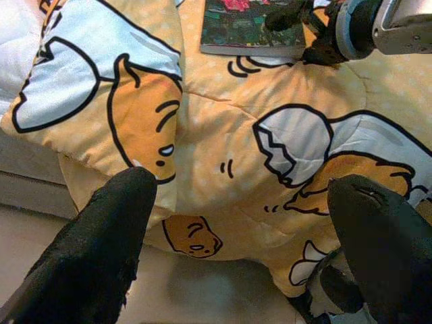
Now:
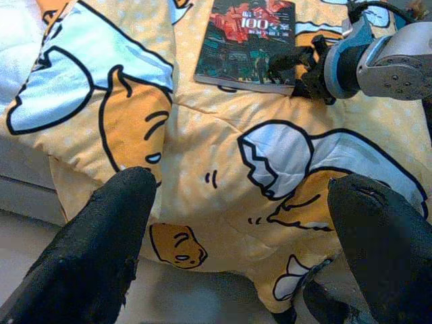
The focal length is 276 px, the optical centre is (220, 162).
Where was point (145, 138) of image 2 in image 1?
[157, 130]
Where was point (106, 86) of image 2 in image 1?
[112, 76]
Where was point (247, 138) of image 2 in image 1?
[262, 125]
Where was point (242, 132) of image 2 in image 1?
[257, 119]
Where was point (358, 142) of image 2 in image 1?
[380, 124]
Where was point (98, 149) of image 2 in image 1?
[108, 144]
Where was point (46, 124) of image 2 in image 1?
[53, 120]
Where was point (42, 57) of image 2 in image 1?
[44, 49]
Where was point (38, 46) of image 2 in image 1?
[37, 37]
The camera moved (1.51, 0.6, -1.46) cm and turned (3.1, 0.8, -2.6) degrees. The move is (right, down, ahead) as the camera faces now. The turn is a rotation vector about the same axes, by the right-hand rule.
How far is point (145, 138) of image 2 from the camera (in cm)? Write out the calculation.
In image 1: (157, 130)
Lens distortion: small
Corrected for the turn = (157, 130) rotated by (-3.1, -0.8, 2.6) degrees = (154, 142)
Shift in x = 154 - 145 = 9 px, too small to triangulate
Estimated depth ~ 34.9 cm
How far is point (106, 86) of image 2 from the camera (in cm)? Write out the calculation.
In image 1: (112, 76)
Lens distortion: small
Corrected for the turn = (112, 76) rotated by (-3.1, -0.8, 2.6) degrees = (113, 87)
Shift in x = 113 - 106 = 7 px, too small to triangulate
Estimated depth ~ 35.0 cm
